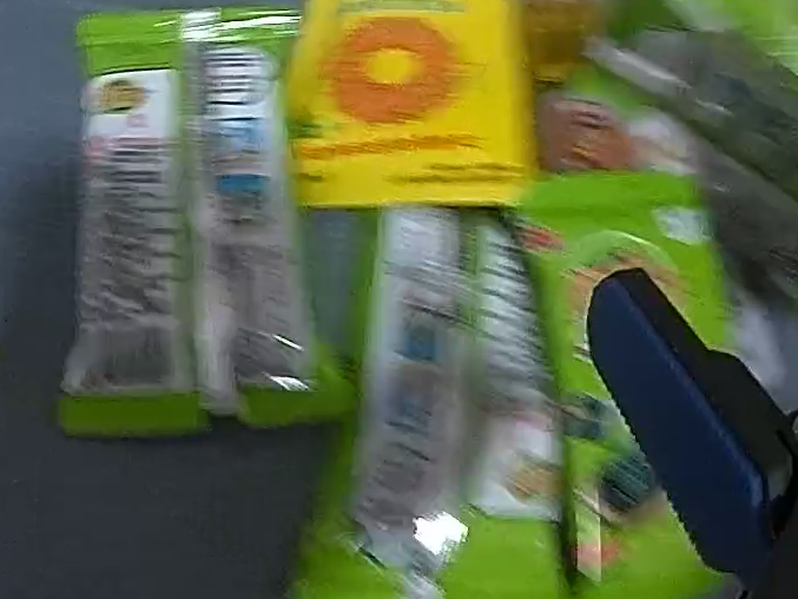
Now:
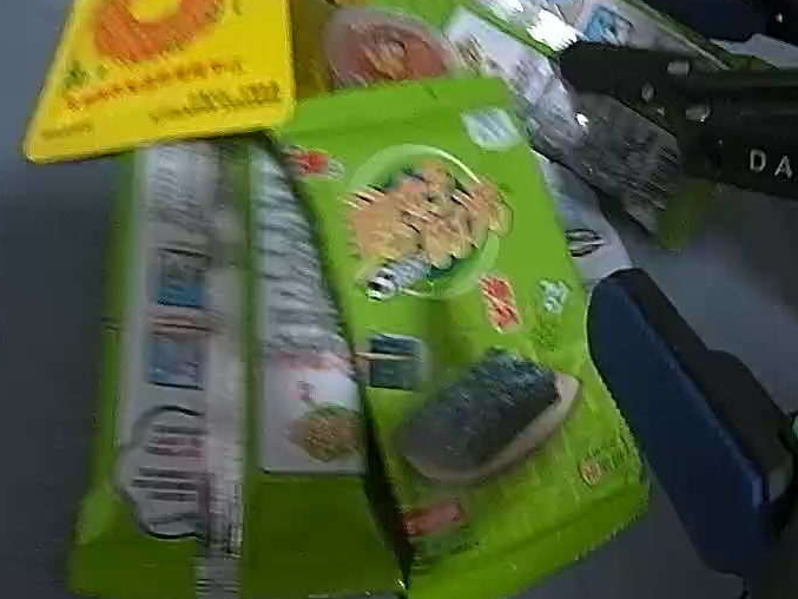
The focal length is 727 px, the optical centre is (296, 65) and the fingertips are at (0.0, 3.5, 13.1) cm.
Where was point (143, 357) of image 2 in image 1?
[380, 400]
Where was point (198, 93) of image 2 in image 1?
[435, 163]
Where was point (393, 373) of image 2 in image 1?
[588, 429]
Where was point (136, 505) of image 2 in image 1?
[361, 530]
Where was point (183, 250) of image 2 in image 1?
[422, 307]
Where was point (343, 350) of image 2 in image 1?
[550, 408]
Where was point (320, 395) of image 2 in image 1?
[526, 445]
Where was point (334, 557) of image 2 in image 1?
[516, 585]
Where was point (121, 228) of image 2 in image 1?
[366, 280]
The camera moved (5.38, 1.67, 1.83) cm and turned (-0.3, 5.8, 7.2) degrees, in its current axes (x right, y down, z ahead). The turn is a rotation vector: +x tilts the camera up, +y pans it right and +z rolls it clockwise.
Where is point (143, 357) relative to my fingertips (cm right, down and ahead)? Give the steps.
Same point in image 1: (380, 400)
Lens distortion: too large to triangulate
Depth ≈ 16.9 cm
Right of the camera ≈ -3.8 cm
Down from the camera ≈ 7.3 cm
Offset = (right, down, depth) - fingertips = (-3.8, 7.3, 16.9) - (0.0, 3.5, 13.1) = (-3.8, 3.8, 3.8) cm
Between the fingers? no
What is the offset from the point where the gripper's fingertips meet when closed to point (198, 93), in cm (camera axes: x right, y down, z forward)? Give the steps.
Same point in image 1: (435, 163)
Lens distortion: small
With the camera's turn undone = (435, 163) rotated by (0.3, -5.8, -7.2) degrees = (371, 144)
Disparity in x = 371 - 198 = 173 px
Pixels from centre = 371 - 296 = 75 px
Depth = (focal length * move right - pixels from centre * move ahead) / disparity = (727 * 5.38 - 75 * 1.83) / 173 = (3911.26 - 137.25) / 173 = 3774.01 / 173 = 21.8 cm
Right of the camera = (x - centre x) * depth / focal length = (198 - 296) * 21.8 / 727 = -2.9 cm
Down from the camera = (y - centre y) * depth / focal length = (93 - 65) * 21.8 / 727 = 0.8 cm
Offset = (right, down, depth) - fingertips = (-2.9, 0.8, 21.8) - (0.0, 3.5, 13.1) = (-2.9, -2.7, 8.7) cm
Between the fingers? no
